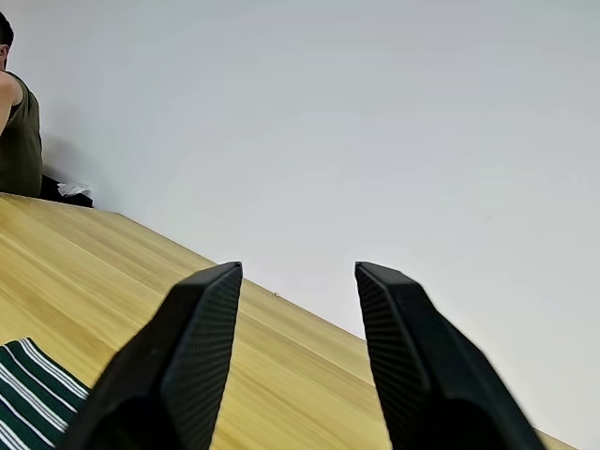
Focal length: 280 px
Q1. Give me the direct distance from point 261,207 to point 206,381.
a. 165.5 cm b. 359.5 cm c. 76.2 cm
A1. c

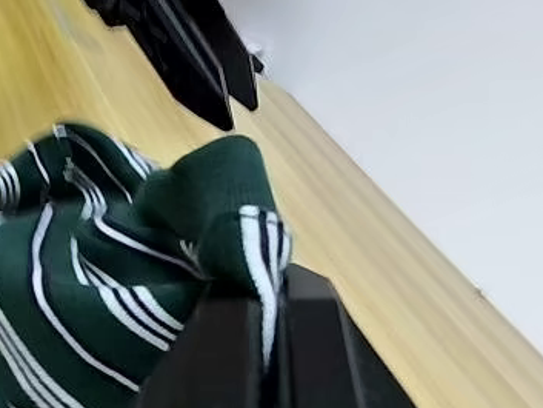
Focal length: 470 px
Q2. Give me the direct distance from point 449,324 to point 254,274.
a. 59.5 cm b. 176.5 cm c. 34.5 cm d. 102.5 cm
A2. a

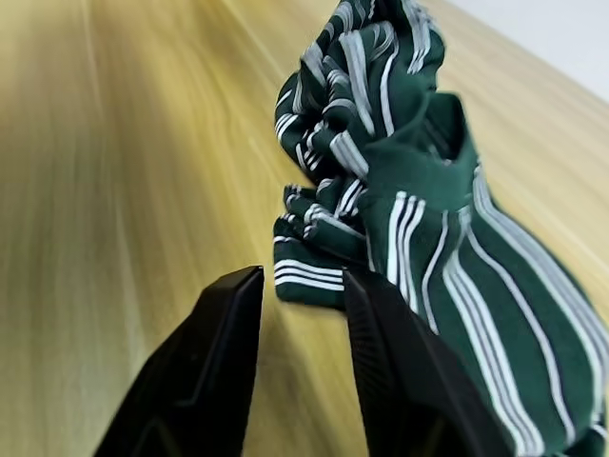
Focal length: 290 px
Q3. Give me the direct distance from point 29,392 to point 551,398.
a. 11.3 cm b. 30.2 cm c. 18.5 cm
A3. c

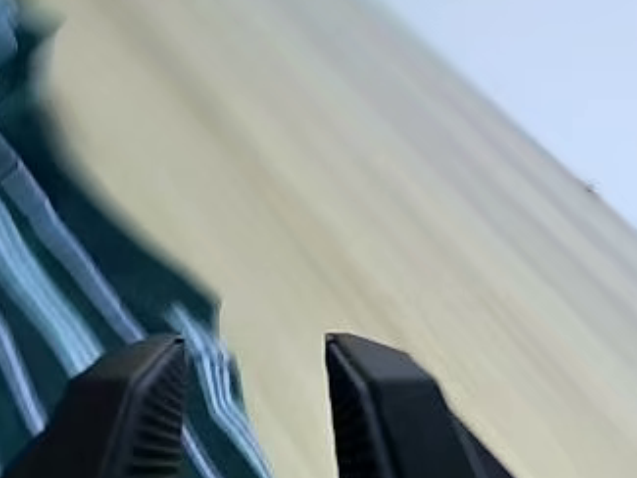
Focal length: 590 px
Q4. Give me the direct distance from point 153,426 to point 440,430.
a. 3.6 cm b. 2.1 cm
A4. a

